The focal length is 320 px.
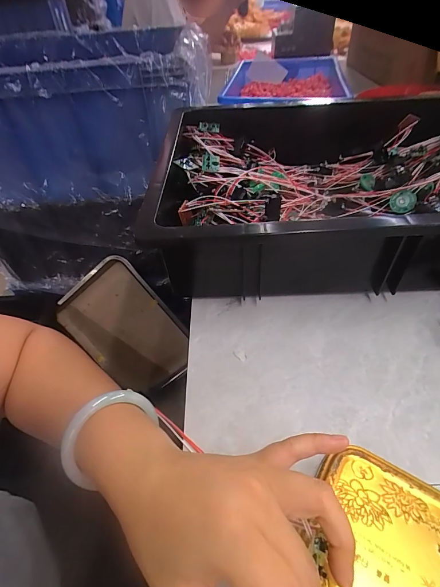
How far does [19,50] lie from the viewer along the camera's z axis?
0.816 m

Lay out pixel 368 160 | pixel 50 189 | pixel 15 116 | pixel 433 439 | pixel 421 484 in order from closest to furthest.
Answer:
1. pixel 421 484
2. pixel 433 439
3. pixel 368 160
4. pixel 15 116
5. pixel 50 189

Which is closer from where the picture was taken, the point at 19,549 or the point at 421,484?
the point at 421,484

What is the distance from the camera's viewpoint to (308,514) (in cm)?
15.3

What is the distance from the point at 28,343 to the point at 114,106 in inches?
17.41

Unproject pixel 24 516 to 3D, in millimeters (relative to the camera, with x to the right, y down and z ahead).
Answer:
(-181, 207, 298)

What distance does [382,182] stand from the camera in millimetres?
409

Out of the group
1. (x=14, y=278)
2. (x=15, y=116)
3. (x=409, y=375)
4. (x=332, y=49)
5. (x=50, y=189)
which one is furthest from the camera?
(x=332, y=49)

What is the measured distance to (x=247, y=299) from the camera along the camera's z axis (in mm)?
322

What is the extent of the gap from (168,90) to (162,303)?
458 mm

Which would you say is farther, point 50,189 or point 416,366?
point 50,189

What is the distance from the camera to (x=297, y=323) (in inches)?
11.96

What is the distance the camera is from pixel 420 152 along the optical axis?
16.21 inches

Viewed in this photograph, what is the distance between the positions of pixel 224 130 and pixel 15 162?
437 millimetres

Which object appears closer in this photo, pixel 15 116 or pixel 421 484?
pixel 421 484

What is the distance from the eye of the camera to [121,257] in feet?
2.510

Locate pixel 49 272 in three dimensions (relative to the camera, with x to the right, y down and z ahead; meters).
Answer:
(-0.423, -0.053, 0.797)

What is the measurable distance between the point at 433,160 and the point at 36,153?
656 mm

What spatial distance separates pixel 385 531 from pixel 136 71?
2.111ft

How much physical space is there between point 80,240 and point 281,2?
181.1 cm

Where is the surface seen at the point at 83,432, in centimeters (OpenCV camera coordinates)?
(-9.0, 9.1, 21.1)

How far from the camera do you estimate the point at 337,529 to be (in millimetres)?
150

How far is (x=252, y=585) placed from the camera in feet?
0.414
